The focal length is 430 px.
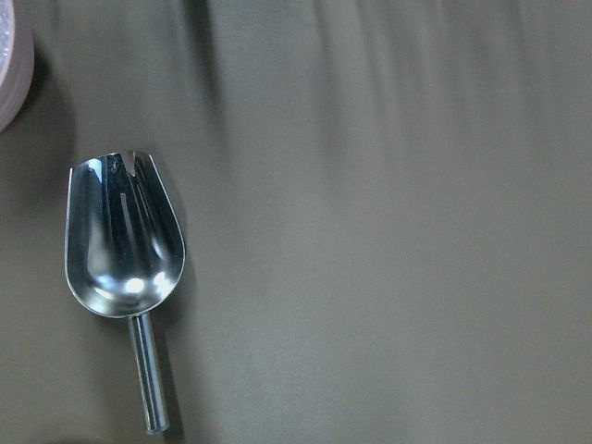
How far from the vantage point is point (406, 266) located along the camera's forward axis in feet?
1.39

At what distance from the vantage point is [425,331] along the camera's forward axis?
42.5 centimetres

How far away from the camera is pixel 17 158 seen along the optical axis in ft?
1.27

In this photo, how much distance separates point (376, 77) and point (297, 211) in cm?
15.4

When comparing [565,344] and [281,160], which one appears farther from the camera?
[565,344]

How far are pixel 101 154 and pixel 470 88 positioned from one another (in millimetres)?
364

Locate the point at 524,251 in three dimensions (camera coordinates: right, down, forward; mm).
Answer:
(232, 31, 436)

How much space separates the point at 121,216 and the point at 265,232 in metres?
0.13

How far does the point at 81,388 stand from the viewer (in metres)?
0.39

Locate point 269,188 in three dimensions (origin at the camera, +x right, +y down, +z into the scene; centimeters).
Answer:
(-2.6, -3.1, 41.0)

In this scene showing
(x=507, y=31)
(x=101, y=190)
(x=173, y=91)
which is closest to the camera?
(x=101, y=190)

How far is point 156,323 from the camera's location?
0.40 meters

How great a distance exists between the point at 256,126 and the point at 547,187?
11.89 inches

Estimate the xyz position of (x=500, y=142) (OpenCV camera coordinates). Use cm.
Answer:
(20.7, -7.9, 43.4)

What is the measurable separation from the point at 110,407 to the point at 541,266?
0.44 m

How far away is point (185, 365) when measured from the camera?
400 mm

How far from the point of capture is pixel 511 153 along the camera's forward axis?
1.427 ft

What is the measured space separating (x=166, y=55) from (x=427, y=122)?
260 mm

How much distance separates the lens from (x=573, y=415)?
17.32 inches

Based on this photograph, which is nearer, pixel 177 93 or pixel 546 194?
pixel 177 93

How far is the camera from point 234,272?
0.41 metres

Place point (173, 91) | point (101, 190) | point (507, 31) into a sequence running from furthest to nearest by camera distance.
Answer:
1. point (507, 31)
2. point (173, 91)
3. point (101, 190)

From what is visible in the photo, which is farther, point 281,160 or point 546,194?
point 546,194
